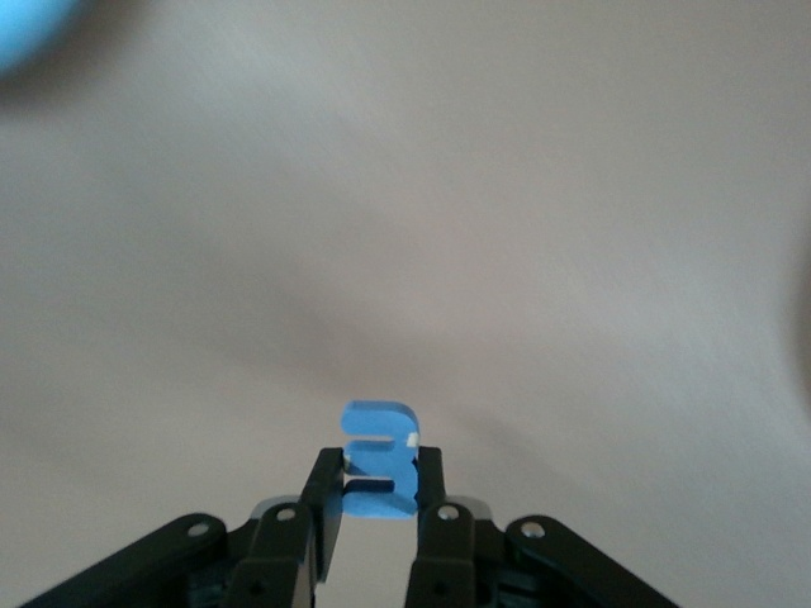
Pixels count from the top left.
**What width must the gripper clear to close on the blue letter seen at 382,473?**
2.1 centimetres

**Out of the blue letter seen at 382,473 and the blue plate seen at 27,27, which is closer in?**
the blue letter

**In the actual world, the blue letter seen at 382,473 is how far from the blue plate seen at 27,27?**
23.2 centimetres

